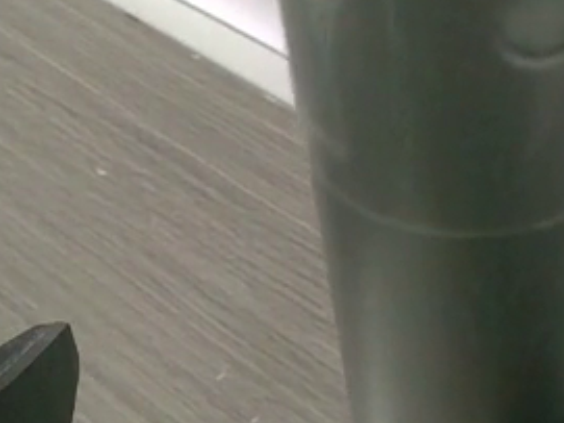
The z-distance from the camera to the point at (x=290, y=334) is 12.5 inches.
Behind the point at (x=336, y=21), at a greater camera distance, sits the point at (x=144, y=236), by 11.5 inches.
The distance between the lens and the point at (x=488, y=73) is 2.2 inches.
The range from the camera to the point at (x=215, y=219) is 13.8 inches.
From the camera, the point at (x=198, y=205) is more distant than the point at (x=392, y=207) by 11.4 inches.
